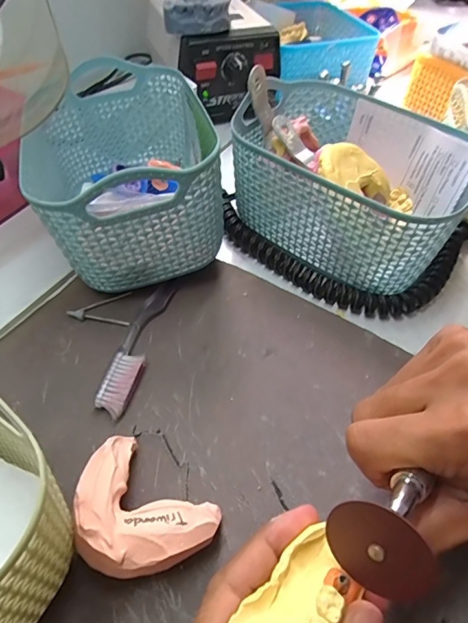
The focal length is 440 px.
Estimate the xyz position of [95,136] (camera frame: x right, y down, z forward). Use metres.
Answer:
(-0.115, -0.145, 0.362)

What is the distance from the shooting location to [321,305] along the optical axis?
1.012 ft

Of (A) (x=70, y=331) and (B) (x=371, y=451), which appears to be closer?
(B) (x=371, y=451)

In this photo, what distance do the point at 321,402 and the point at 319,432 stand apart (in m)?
0.019

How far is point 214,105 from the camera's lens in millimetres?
441

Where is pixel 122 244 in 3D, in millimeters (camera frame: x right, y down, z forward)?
(-66, -40, 258)

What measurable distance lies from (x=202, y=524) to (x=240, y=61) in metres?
0.392

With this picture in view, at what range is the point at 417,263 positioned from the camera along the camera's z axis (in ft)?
0.913

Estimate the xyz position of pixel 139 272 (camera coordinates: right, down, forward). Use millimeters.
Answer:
(-60, -25, 280)

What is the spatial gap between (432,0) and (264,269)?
731 mm

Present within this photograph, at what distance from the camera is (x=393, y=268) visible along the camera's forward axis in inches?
11.05

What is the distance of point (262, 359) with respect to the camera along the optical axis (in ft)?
0.910

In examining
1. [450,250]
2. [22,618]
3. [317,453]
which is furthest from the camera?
[450,250]

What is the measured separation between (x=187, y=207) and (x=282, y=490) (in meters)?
0.164

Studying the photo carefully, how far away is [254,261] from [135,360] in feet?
0.410

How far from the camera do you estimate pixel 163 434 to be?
0.789ft

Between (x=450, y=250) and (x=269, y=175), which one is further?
(x=450, y=250)

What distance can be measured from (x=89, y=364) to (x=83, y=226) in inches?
3.33

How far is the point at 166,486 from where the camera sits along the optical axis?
22.4 cm

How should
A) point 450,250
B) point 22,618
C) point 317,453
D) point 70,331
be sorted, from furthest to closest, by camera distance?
point 450,250 → point 70,331 → point 317,453 → point 22,618

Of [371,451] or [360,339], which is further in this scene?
[360,339]

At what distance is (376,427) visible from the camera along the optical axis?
173mm

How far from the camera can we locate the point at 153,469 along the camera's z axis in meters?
0.229
